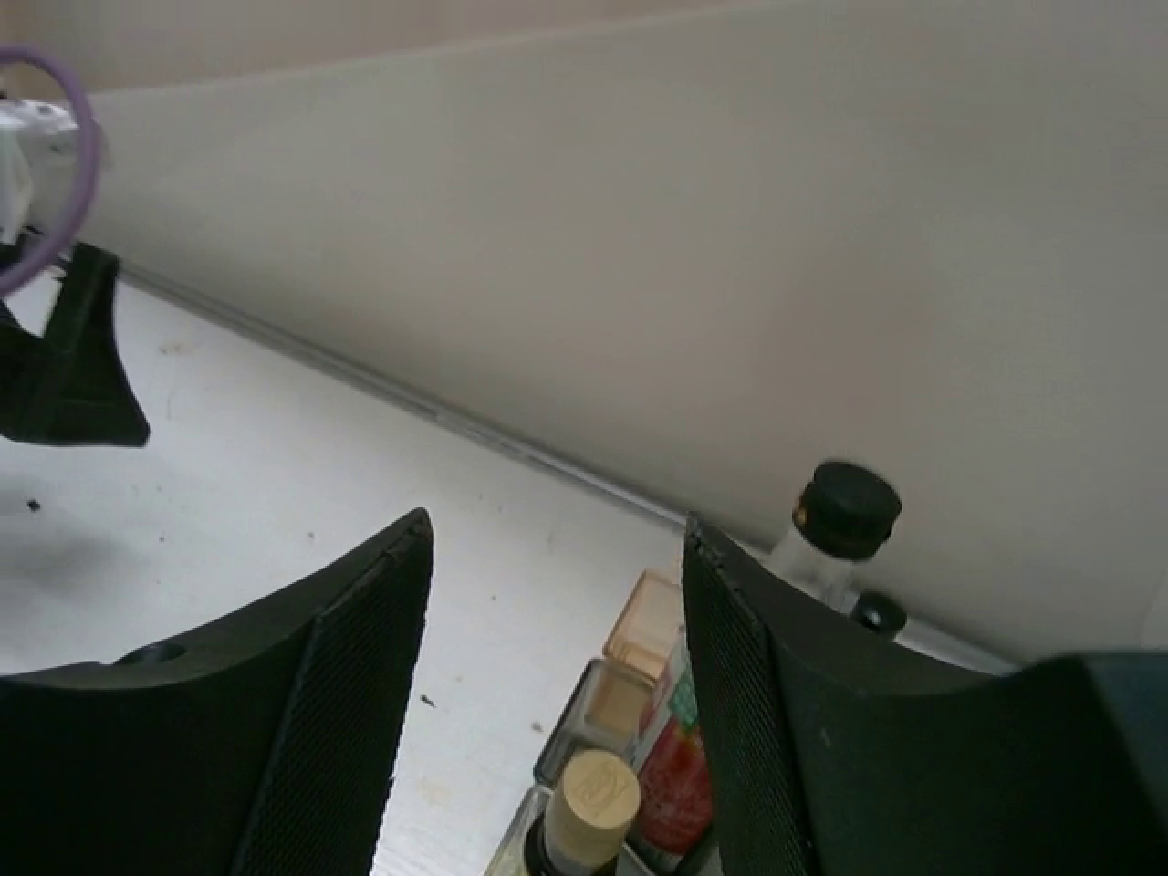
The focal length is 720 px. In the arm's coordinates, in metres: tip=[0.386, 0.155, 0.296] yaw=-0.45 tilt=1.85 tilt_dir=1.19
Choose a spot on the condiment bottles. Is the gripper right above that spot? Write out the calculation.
Condiment bottles: at (672, 789)
Where the gripper would land: below the picture
Gap right in the picture ~ 0.089 m
Gap up in the picture ~ 0.059 m
Picture right, in the arm's axes = (cos(yaw), sin(yaw)) = (cos(-0.45), sin(-0.45)) = (0.900, -0.435)
Picture up, in the arm's axes = (-sin(yaw), cos(yaw)) = (0.435, 0.900)
Move = gap right * picture right + gap up * picture up = 0.089 * (0.900, -0.435) + 0.059 * (0.435, 0.900) = (0.106, 0.014) m
New position = tip + move = (0.386, 0.155) + (0.106, 0.014) = (0.492, 0.169) m
Distance to move = sqrt(0.106**2 + 0.014**2) = 0.107 m
Lined up (within 0.02 m)? 0.107 >= 0.02, so no
